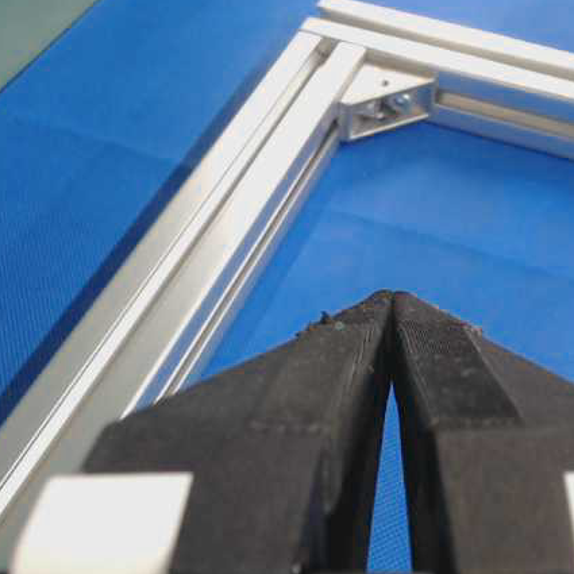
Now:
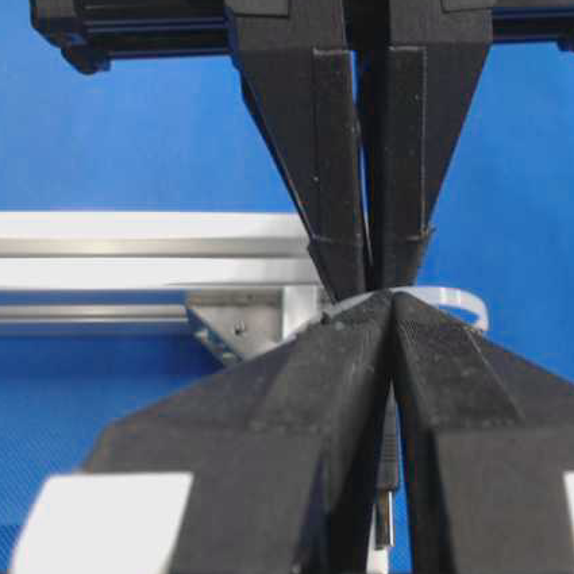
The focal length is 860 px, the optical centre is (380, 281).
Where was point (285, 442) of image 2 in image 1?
on the gripper
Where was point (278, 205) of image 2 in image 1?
out of view
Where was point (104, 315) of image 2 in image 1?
out of view
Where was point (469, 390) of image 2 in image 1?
on the gripper
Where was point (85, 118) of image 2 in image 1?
out of view
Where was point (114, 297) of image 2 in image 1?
out of view
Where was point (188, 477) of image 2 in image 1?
on the gripper
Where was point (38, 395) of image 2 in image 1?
out of view
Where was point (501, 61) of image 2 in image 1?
out of view
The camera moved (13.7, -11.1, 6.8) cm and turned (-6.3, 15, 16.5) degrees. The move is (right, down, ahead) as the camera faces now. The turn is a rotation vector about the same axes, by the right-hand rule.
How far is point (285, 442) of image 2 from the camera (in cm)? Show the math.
In image 1: it moves with the camera, so can't triangulate
Depth by eye ≈ 7.3 cm
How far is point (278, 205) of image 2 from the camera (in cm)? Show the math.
In image 1: out of view, so can't triangulate
Depth by eye ≈ 31.8 cm
